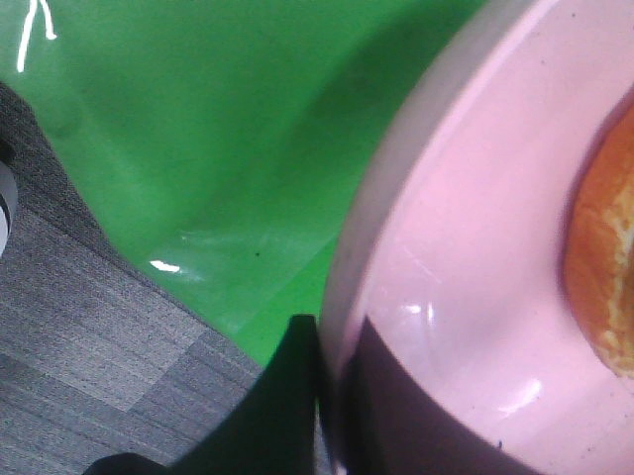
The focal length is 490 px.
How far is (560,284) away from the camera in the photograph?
157 mm

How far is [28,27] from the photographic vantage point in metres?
0.166

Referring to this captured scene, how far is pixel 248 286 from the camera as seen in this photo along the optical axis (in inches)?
9.30

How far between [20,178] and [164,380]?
446 millimetres

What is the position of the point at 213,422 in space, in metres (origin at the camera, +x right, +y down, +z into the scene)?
(-0.213, 0.417, 1.022)

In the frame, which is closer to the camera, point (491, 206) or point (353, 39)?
point (491, 206)

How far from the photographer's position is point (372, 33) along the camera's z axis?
8.46 inches

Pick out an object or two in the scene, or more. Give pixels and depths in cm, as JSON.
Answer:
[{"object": "pink plate", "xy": [466, 247], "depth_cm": 13.1}]

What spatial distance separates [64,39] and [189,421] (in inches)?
37.95

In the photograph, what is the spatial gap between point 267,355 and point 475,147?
0.176 meters

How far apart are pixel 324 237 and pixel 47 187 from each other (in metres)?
0.641

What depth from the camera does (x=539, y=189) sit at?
13.7cm

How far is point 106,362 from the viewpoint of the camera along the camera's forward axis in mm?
882

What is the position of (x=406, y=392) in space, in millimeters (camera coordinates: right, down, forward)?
(15, 29, 84)

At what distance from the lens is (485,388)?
6.07 inches

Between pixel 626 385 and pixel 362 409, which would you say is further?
pixel 626 385

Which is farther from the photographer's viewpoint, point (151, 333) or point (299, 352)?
point (151, 333)

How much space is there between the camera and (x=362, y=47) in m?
0.215
